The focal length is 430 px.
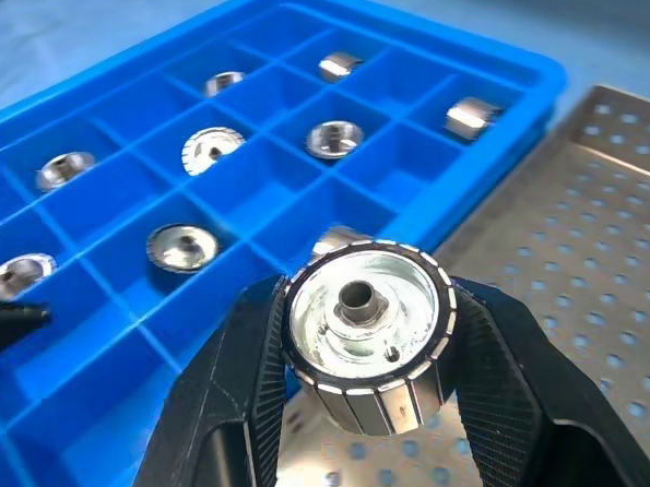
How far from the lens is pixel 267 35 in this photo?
0.322 meters

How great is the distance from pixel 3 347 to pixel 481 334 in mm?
164

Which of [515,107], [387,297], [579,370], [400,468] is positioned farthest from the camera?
[515,107]

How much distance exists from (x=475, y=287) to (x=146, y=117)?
26.9cm

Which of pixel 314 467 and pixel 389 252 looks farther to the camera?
pixel 314 467

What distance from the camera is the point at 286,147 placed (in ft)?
0.779

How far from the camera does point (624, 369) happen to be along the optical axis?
194 millimetres

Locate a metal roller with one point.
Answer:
[367,346]

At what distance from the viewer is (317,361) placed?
8.1cm

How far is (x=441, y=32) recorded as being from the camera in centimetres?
26.6

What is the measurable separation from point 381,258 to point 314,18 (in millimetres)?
277

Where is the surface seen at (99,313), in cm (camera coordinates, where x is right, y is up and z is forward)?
(-11.4, -3.6, 21.5)

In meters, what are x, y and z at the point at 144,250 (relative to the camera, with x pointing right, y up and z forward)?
(-0.092, -0.004, 0.219)

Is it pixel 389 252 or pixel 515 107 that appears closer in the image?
pixel 389 252

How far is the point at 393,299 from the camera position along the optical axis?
0.280ft

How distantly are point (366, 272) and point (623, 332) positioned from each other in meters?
0.175

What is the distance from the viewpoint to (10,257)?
21.8cm

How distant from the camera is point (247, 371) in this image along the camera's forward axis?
0.209ft
